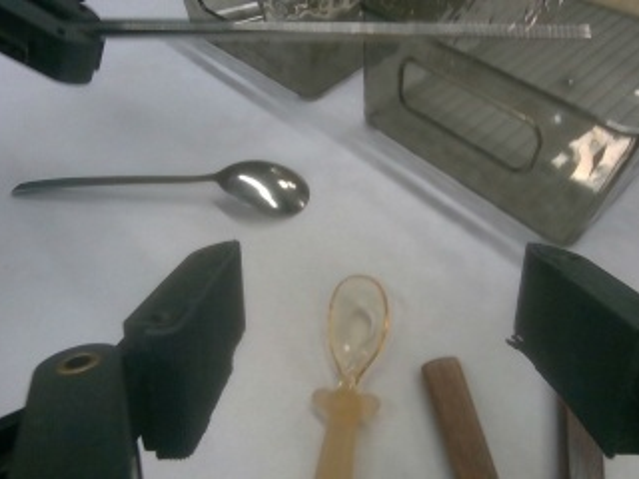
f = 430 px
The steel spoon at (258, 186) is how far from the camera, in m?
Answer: 0.248 m
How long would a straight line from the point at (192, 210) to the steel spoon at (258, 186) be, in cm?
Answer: 4.1 cm
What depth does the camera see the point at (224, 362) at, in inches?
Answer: 3.5 in
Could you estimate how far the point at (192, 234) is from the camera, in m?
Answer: 0.242 m
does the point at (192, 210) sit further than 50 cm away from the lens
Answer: no
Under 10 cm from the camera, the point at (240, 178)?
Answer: no
